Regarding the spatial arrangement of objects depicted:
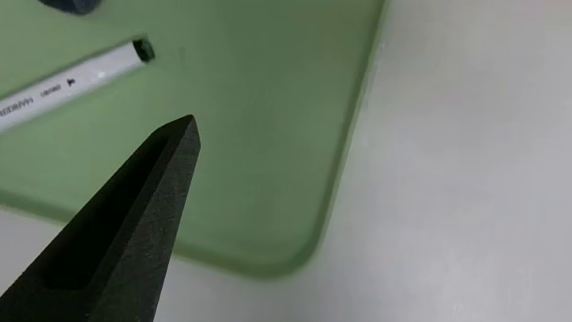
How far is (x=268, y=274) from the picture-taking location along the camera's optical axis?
30.9 cm

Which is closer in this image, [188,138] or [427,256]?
[188,138]

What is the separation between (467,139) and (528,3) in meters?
0.09

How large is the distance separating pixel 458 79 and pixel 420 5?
0.05 metres

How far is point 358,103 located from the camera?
11.57 inches

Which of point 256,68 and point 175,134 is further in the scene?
point 256,68

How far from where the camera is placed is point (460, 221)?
29.2cm

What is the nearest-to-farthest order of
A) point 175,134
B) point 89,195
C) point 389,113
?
point 175,134 < point 389,113 < point 89,195

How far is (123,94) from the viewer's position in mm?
314

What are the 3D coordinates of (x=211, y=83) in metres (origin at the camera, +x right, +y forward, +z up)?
(-0.042, 0.306, 0.045)

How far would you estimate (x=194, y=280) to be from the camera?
317mm

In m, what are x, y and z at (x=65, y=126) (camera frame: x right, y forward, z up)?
(-0.129, 0.320, 0.021)

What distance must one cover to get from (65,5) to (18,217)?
0.426 ft

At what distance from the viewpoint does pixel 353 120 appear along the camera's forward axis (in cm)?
29.4

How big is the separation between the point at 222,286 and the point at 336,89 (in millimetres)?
136

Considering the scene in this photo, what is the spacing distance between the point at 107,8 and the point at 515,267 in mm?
283

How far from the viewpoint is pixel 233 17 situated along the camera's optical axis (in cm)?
30.2

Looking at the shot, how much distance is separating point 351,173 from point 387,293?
0.07 metres

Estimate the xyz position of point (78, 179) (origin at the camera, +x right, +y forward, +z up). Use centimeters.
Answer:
(-12.2, 32.1, -1.1)

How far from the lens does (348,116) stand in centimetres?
29.6

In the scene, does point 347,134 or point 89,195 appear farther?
point 89,195

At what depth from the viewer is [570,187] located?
281mm

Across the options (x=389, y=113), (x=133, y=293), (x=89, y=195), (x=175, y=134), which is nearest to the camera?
(x=133, y=293)
